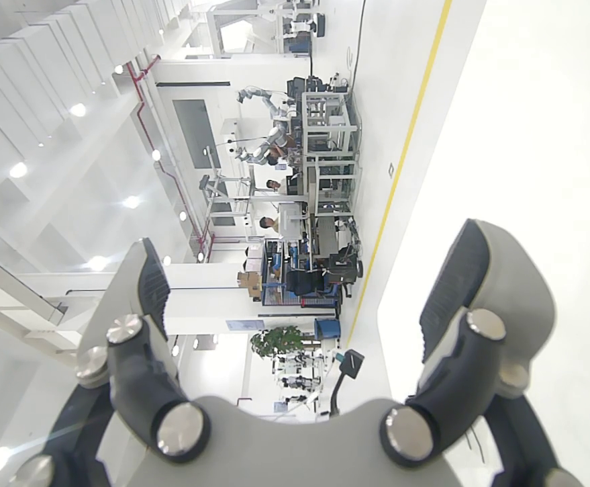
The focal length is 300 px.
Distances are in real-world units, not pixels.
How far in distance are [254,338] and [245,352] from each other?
4.937 feet

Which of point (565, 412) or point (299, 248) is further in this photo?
point (299, 248)

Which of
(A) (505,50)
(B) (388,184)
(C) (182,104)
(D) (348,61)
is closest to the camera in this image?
(A) (505,50)

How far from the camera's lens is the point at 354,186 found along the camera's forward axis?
4.580m

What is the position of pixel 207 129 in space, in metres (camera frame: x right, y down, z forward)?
(-2.043, -2.665, 6.750)

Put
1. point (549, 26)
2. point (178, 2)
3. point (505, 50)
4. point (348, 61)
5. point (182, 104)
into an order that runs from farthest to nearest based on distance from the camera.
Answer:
point (182, 104) > point (178, 2) > point (348, 61) > point (505, 50) > point (549, 26)

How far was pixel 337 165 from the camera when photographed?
4.505 m

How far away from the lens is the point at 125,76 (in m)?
5.545

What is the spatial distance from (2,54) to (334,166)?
4.016 meters

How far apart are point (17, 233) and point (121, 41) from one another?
3056 millimetres

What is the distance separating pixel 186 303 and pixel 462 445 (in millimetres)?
6213

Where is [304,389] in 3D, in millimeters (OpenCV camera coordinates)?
(224, 3366, 7296)

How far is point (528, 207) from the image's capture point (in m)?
0.326

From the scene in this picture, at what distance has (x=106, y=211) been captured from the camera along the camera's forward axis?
5.685m

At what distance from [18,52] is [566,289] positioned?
4713 mm

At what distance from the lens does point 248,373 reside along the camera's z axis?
24.891 ft

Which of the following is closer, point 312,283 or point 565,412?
point 565,412

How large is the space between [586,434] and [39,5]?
6051 millimetres

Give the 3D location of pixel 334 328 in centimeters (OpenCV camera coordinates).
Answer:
(77.3, 160.7, 596.0)

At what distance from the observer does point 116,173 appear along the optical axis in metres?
5.680

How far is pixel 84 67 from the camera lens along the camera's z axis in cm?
376.4

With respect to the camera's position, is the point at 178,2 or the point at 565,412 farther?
the point at 178,2

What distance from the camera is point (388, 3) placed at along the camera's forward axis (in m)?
2.716
